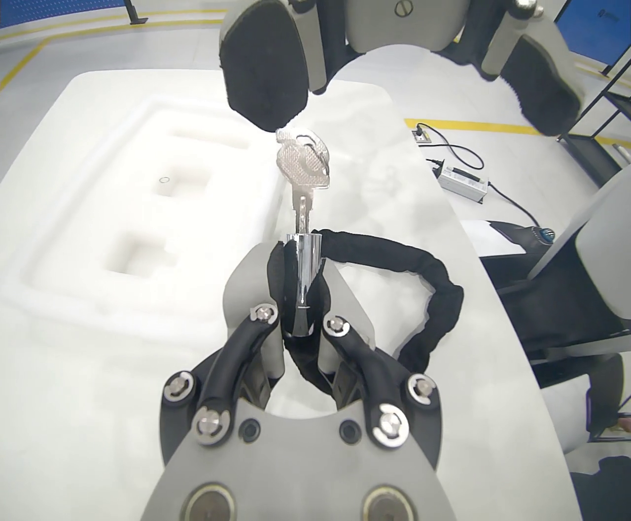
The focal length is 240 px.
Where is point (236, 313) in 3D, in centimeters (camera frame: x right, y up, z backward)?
(-2.3, -1.7, -8.4)

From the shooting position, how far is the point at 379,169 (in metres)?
0.35

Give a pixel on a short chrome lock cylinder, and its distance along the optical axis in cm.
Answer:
(305, 252), 10.8 cm

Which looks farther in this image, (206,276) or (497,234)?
(497,234)

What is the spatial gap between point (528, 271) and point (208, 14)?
3.12m

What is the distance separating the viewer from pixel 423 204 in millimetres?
325

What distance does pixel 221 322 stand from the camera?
178 millimetres

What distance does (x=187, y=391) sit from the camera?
0.07m

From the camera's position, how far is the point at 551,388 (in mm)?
414

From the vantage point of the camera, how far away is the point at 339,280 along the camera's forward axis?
0.348 feet

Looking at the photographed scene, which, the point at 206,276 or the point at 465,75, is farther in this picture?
the point at 465,75

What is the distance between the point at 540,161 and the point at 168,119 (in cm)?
218.4

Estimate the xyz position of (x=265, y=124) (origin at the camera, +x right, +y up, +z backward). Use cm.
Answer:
(-2.0, 7.9, -12.9)

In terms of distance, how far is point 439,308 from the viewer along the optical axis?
0.23 meters

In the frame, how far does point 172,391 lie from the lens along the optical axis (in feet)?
0.23

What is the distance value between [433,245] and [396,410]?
27.6 cm

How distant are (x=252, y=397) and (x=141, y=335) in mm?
134

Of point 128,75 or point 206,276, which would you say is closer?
point 206,276
